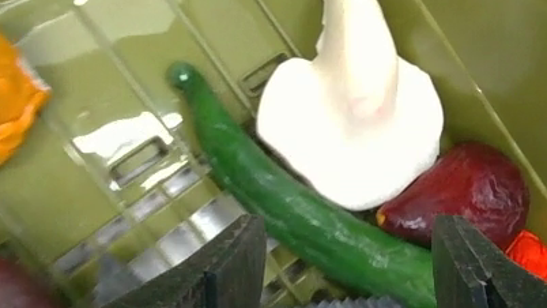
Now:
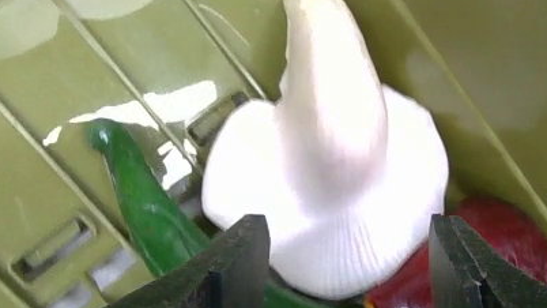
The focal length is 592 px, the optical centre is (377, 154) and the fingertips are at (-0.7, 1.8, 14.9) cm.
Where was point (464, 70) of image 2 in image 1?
[459, 43]
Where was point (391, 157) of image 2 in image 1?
[399, 108]
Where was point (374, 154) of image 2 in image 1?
[387, 105]
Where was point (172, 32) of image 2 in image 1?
[233, 3]
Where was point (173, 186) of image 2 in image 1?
[234, 117]
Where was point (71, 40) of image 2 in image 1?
[160, 5]
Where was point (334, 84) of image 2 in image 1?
[359, 44]
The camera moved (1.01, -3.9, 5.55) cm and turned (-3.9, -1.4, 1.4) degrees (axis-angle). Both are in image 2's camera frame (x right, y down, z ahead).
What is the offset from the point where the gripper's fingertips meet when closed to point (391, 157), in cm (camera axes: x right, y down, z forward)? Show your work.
In image 1: (399, 108)
Lens distortion: small
With the camera's turn undone = (399, 108) rotated by (3.9, 1.4, -1.4) degrees = (412, 66)
Parallax in y = 66 - 157 = -91 px
Pixels from centre = 66 - 154 = -88 px
Depth = (focal length × move down - pixels from centre × move ahead) / parallax = (592 × (-3.9) - (-88) × 5.55) / (-91) = (-2308.8 - (-488.4)) / (-91) = -1820.4 / (-91) = 20.0 cm
Right of the camera = (x - centre x) × depth / focal length = (391 - 377) × 20.0 / 592 = 0.5 cm
Down from the camera = (y - centre y) × depth / focal length = (157 - 154) × 20.0 / 592 = 0.1 cm
From the fingertips = (right, down, depth) - fingertips = (0.5, 0.1, 20.0) - (-0.7, 1.8, 14.9) = (1.2, -1.7, 5.1) cm
Between the fingers? no
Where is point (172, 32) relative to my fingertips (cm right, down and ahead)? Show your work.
In image 1: (233, 3)
Lens distortion: small
With the camera's turn undone = (233, 3) rotated by (3.9, 1.4, -1.4) degrees = (241, -36)
Parallax in x = 241 - 172 = 69 px
Pixels from centre = 241 - 377 = -136 px
Depth = (focal length × move right - pixels from centre × move ahead) / parallax = (592 × 1.01 - (-136) × 5.55) / 69 = (597.92 - (-754.8)) / 69 = 1352.72 / 69 = 19.6 cm
Right of the camera = (x - centre x) × depth / focal length = (172 - 377) × 19.6 / 592 = -6.8 cm
Down from the camera = (y - centre y) × depth / focal length = (32 - 154) × 19.6 / 592 = -4.0 cm
From the fingertips = (right, down, depth) - fingertips = (-6.8, -4.0, 19.6) - (-0.7, 1.8, 14.9) = (-6.1, -5.8, 4.7) cm
Between the fingers? no
